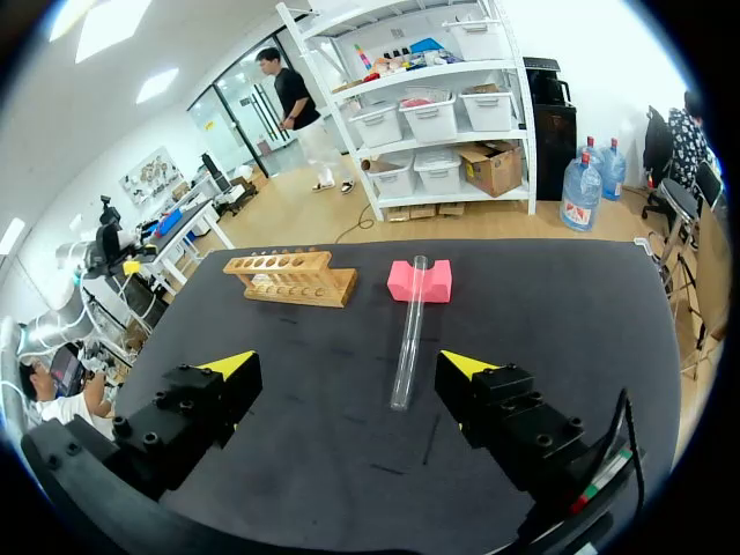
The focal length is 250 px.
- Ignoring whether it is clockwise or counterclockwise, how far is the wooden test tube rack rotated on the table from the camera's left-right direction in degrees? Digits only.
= 15
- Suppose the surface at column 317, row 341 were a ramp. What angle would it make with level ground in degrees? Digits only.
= 0
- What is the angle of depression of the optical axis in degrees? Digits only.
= 45
